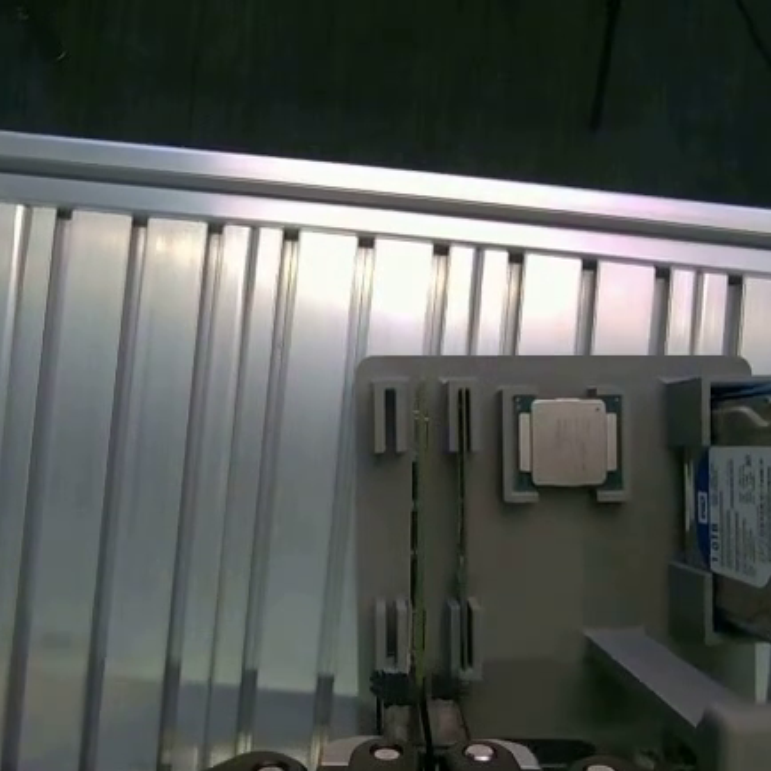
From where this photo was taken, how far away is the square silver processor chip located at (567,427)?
34.8 centimetres.
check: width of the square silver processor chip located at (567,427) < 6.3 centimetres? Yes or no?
Yes.
